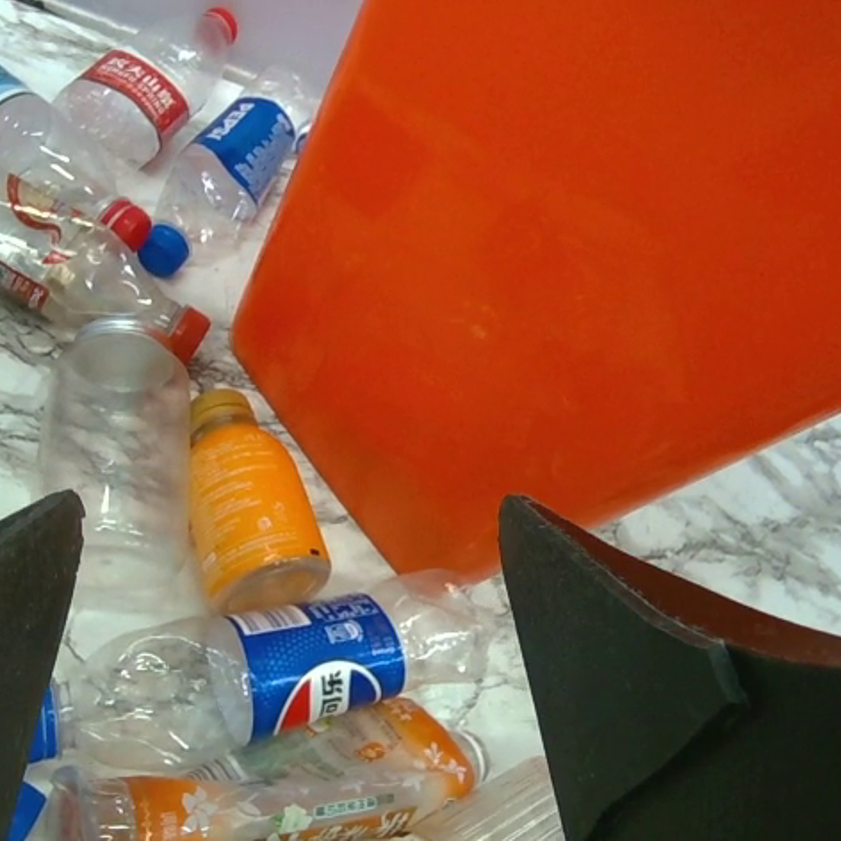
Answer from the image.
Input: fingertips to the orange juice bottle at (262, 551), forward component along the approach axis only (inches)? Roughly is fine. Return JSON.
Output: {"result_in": 3}
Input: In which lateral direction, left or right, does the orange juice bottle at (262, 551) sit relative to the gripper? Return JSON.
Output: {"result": "left"}
